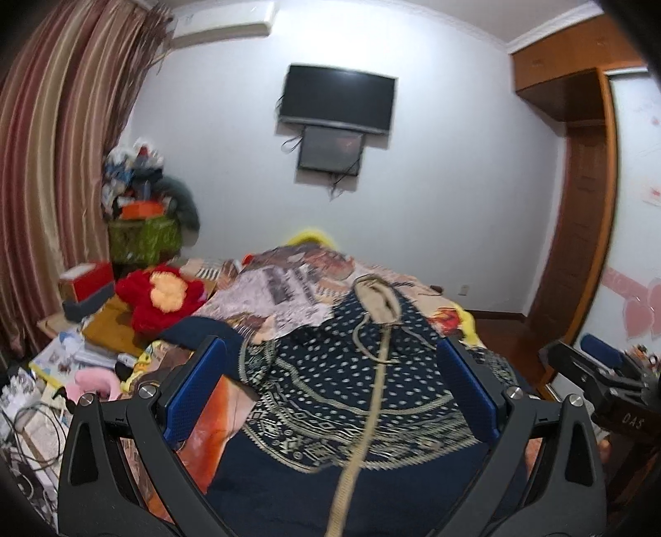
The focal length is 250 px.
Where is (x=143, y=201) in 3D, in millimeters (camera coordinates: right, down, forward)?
(-1149, -397, 1199)

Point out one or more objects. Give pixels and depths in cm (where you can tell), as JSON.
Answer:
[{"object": "wall television", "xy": [337, 99], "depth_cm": 139.9}, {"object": "large navy hooded garment", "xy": [351, 384], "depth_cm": 46.4}, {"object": "printed bedspread", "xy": [281, 289], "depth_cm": 80.2}, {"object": "red plush toy", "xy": [161, 298], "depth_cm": 57.9}, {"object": "wooden wardrobe", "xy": [587, 207]}]

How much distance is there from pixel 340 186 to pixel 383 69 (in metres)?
0.951

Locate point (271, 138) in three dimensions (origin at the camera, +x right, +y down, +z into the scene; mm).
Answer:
(-409, -873, 1534)

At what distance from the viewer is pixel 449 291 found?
6.325ft

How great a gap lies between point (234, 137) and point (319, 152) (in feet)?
2.052

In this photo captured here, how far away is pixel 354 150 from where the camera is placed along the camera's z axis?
1.506 metres

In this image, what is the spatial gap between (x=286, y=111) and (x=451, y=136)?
1177 mm

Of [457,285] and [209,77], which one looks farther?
[457,285]

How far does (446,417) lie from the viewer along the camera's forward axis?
13.10 inches

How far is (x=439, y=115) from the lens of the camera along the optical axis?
58.40 inches

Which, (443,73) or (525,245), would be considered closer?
(443,73)

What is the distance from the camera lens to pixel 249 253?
178.6 cm

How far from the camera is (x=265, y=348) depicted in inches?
20.98

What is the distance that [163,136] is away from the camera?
4.777 ft

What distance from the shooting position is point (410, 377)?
46.4 centimetres

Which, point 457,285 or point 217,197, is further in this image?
point 457,285

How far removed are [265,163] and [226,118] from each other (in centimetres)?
47.1
